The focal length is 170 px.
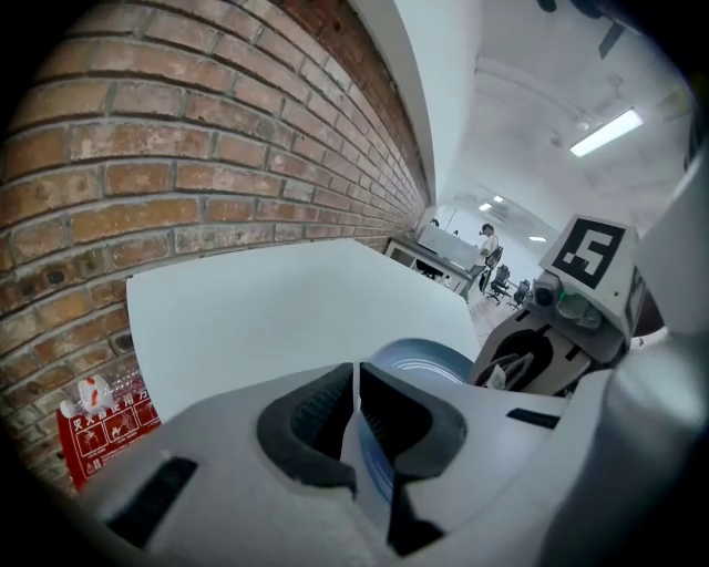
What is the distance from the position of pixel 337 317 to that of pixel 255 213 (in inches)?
12.03

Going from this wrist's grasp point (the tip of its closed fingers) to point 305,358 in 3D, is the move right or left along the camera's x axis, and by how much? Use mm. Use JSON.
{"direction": "left", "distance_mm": 74}

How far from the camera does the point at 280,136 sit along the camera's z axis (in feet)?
0.93

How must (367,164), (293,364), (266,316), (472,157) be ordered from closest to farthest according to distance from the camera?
(293,364)
(266,316)
(367,164)
(472,157)

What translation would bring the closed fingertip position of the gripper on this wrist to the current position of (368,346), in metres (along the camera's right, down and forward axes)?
(0.013, 0.053, 0.154)

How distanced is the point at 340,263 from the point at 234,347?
379mm

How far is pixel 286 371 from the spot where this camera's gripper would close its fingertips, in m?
0.13

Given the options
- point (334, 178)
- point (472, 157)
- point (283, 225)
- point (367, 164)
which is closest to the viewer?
point (283, 225)

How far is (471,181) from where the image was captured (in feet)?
7.79

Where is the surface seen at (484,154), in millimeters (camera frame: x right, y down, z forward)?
(2302, -2267, 2102)

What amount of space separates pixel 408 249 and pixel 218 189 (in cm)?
145.9

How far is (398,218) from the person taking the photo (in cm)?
147.9

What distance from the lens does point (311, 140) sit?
354 mm

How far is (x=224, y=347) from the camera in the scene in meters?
0.17

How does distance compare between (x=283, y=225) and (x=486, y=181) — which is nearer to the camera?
(x=283, y=225)

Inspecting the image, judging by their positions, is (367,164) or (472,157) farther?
(472,157)

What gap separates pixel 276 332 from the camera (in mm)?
219

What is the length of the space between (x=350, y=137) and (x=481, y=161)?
3.29m

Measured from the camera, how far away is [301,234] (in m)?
0.52

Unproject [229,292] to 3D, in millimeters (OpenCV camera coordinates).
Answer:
(-209, 19, 240)

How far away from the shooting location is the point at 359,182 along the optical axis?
25.53 inches

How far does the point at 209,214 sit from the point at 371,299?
1.283ft

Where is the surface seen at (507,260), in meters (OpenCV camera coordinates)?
(4.320, -0.582, 3.762)

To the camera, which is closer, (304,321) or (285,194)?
(304,321)

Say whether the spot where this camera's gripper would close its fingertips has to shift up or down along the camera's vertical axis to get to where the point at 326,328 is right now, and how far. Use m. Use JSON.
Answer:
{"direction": "down", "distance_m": 0.023}

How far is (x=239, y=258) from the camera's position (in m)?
0.33

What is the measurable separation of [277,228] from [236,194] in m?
0.15
